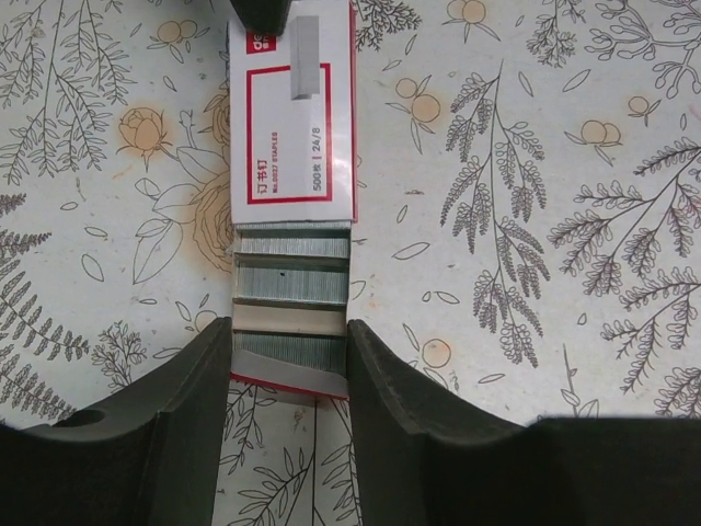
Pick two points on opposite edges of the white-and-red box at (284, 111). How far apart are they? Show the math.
Real span ~ 3.8 cm
Endpoints: (231, 112), (353, 110)
Apparent span = sqrt((353 - 231)**2 + (112 - 110)**2) = 122 px
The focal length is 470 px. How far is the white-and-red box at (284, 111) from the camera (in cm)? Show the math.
Depth = focal length * real span / apparent span = 470 * 3.8 / 122 = 14.6 cm
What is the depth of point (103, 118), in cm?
18.0
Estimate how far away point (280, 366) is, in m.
0.146
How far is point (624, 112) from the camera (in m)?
0.169
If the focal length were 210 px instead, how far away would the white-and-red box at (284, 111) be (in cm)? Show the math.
Depth = focal length * real span / apparent span = 210 * 3.8 / 122 = 6.5 cm
